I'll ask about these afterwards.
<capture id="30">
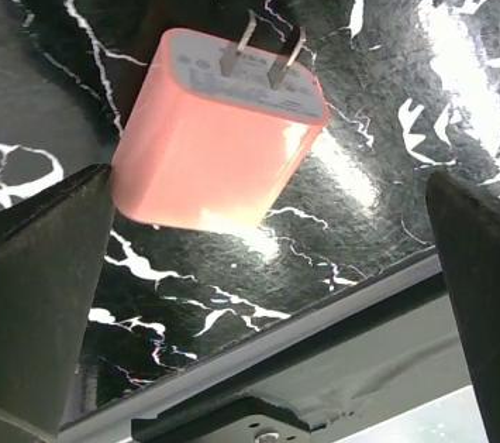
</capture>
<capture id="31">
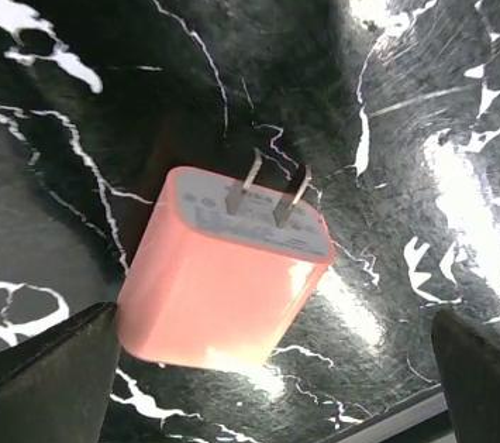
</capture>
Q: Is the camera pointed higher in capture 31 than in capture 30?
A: Yes
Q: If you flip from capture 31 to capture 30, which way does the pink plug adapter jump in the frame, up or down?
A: Up
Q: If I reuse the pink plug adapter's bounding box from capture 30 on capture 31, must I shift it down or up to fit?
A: Down
